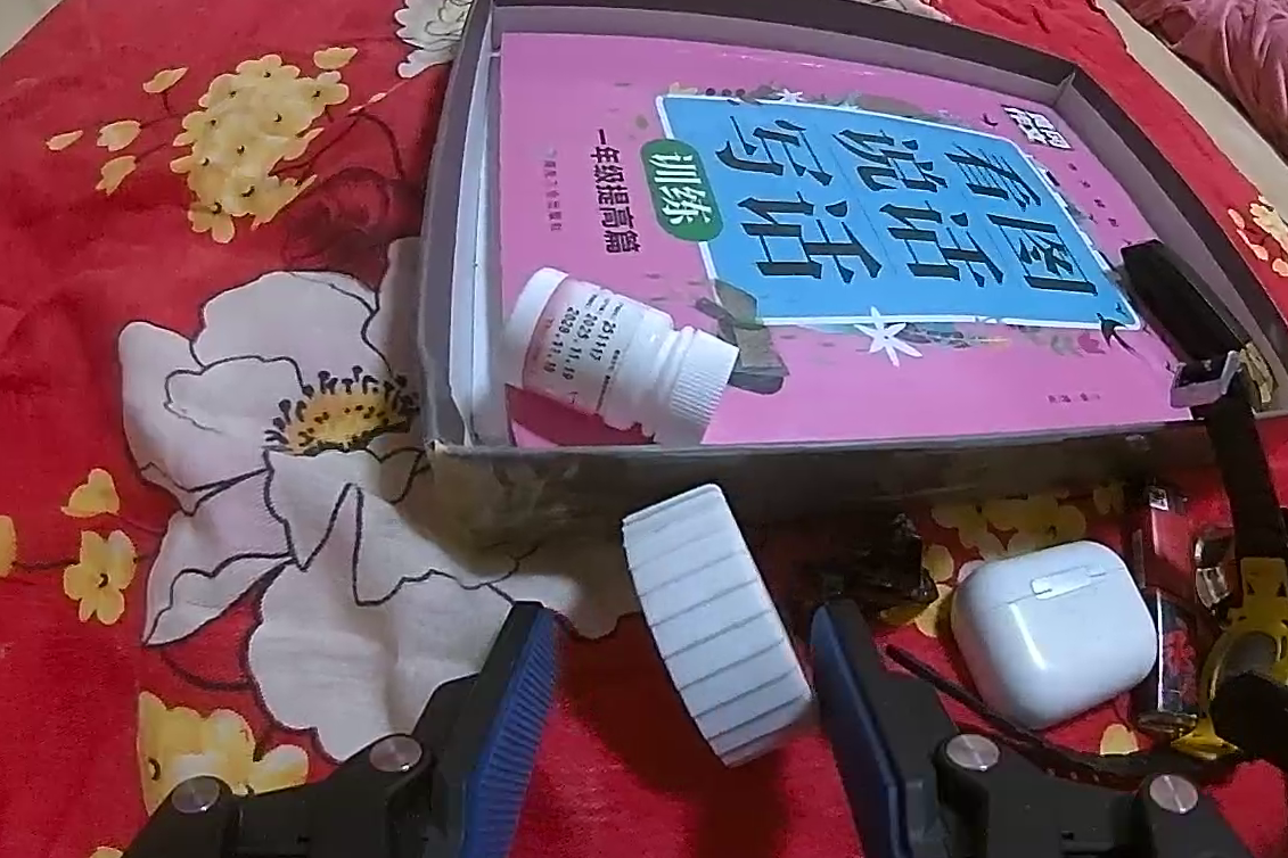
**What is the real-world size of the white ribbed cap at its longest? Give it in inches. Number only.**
2

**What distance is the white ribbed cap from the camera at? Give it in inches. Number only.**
4

